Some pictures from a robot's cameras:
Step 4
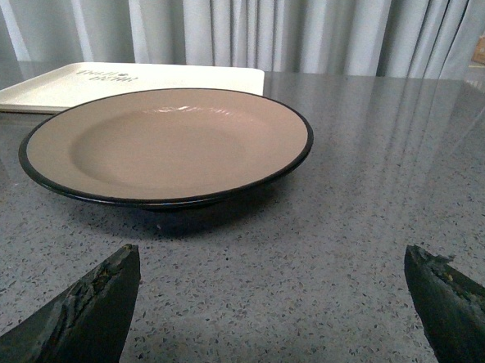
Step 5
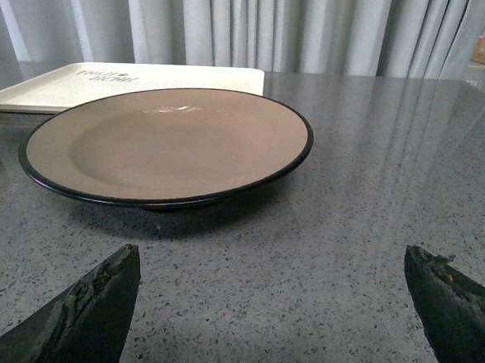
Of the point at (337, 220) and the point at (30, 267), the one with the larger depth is the point at (337, 220).
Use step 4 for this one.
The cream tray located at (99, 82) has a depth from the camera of 22.8 inches.
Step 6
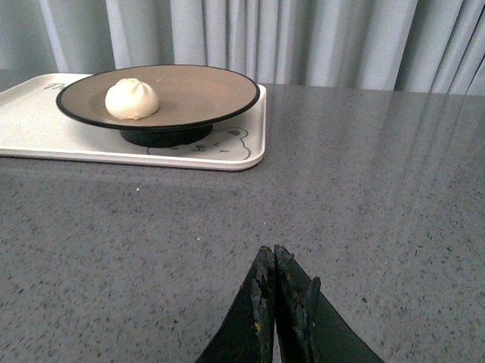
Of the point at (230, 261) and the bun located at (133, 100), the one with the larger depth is the bun located at (133, 100).
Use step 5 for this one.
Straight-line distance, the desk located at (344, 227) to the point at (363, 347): 3.7 inches.
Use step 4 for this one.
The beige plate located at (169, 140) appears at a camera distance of 12.2 inches.
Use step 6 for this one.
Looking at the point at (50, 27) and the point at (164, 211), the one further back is the point at (50, 27).
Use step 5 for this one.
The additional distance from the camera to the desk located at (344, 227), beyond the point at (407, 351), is 3.2 inches.
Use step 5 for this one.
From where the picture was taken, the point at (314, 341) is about 6.2 inches away.
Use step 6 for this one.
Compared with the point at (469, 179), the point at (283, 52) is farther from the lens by 9.4 inches.
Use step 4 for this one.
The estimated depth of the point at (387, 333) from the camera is 6.4 inches.
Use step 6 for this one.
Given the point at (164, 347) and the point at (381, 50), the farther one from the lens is the point at (381, 50).
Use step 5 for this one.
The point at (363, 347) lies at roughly 6.1 inches from the camera.
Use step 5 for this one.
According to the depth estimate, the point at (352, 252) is 8.4 inches from the camera.
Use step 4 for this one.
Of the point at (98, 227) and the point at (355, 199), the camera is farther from the point at (355, 199).
